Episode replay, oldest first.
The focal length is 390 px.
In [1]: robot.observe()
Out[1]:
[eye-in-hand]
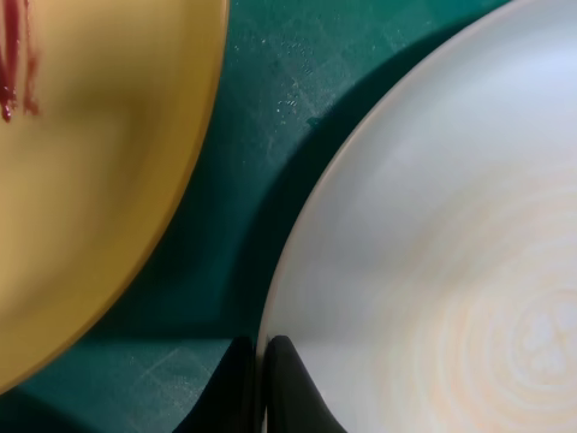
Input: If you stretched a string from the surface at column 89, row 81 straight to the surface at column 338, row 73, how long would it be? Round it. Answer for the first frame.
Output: About 6cm.
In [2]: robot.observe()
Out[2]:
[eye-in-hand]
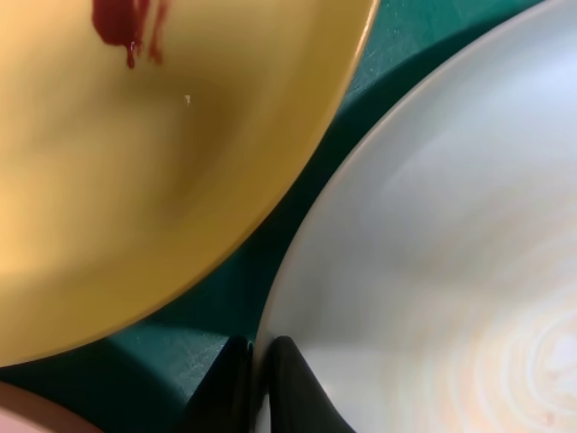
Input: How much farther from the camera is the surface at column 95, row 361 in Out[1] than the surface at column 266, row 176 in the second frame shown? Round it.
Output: 2cm.
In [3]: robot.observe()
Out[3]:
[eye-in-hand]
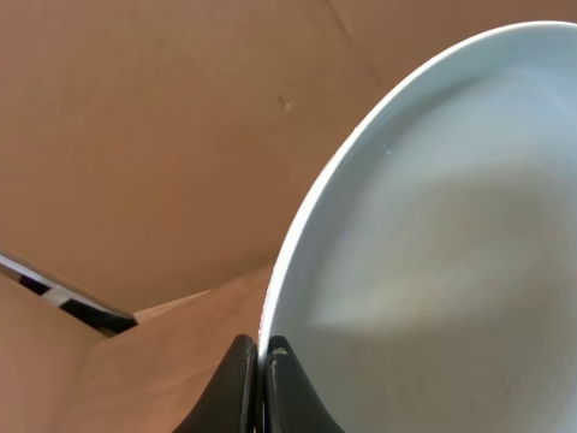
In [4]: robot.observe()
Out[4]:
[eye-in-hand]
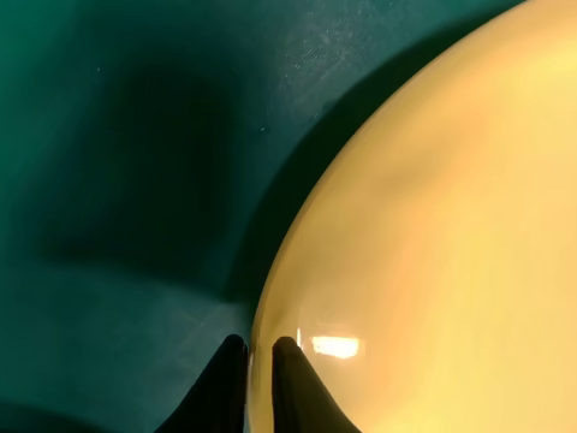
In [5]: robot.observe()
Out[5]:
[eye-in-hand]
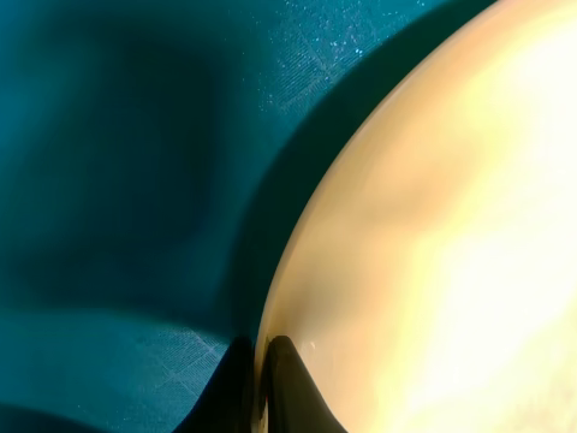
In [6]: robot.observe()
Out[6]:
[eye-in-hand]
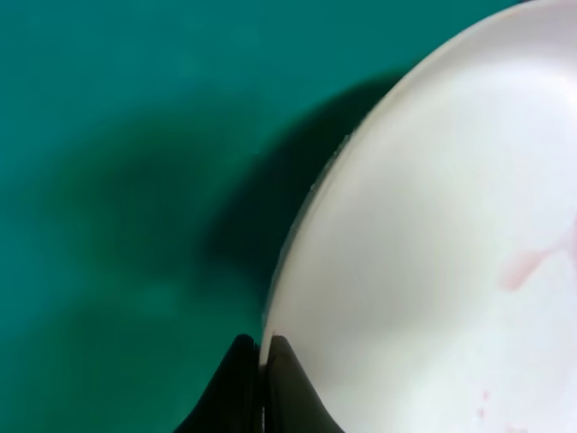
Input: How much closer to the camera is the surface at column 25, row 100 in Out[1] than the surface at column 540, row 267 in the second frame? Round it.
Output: 3cm.
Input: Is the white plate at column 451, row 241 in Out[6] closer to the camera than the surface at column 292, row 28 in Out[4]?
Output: No.
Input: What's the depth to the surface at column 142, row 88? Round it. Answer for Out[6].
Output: About 13cm.
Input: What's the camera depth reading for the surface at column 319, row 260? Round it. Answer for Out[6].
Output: About 11cm.
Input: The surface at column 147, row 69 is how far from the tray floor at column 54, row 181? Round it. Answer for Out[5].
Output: About 3cm.
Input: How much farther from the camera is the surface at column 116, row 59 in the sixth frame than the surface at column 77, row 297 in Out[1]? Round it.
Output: 5cm.
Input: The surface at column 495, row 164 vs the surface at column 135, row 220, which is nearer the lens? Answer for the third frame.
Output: The surface at column 495, row 164.
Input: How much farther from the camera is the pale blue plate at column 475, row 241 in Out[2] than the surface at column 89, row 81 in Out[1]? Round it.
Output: 2cm.
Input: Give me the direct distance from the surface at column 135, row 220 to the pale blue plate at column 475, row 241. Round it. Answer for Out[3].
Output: About 59cm.
